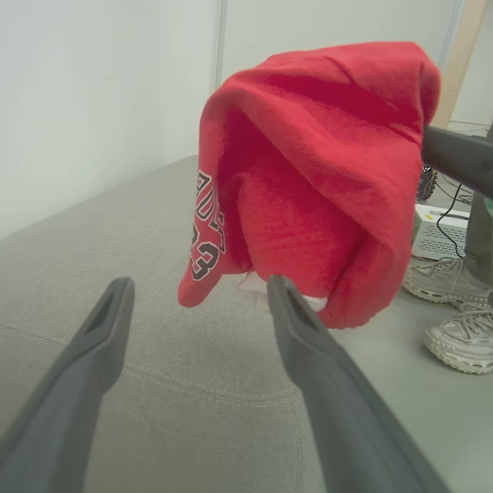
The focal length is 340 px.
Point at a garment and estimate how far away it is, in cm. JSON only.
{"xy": [309, 164], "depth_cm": 14.8}
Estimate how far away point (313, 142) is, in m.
0.147
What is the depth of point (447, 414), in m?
0.677
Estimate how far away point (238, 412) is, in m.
0.305
